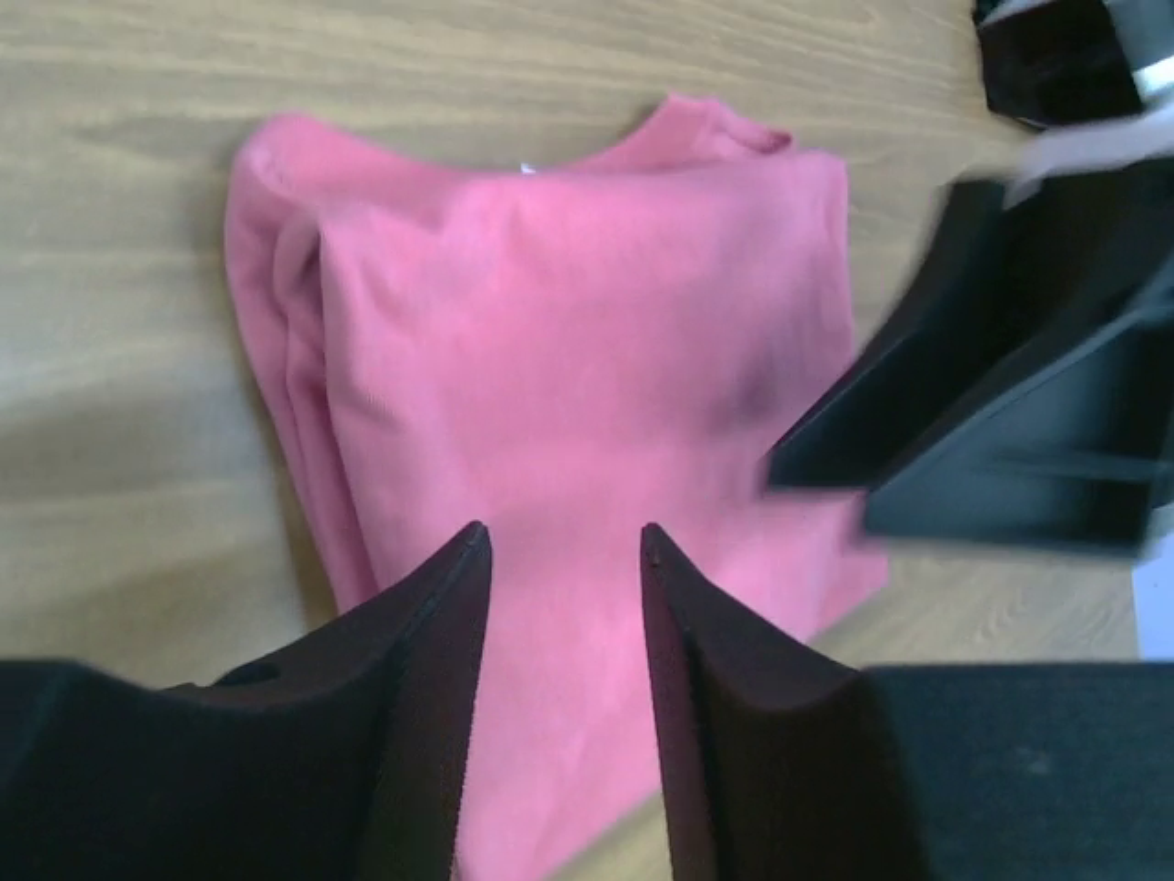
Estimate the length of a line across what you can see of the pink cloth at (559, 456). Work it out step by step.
Real size ≈ 20.4 cm
Opposite edges: (531, 176), (598, 831)
Apparent size = √((598 − 531)² + (831 − 176)²) = 658 px
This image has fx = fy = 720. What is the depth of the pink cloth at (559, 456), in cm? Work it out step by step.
Distance from the camera = focal length × real size / apparent size = 720 × 20.4 / 658 = 22.3 cm
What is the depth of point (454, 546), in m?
0.130
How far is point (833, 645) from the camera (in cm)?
35.4
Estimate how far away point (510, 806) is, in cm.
20.4
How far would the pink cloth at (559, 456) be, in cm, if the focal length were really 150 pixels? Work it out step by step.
Distance from the camera = focal length × real size / apparent size = 150 × 20.4 / 658 = 4.7 cm
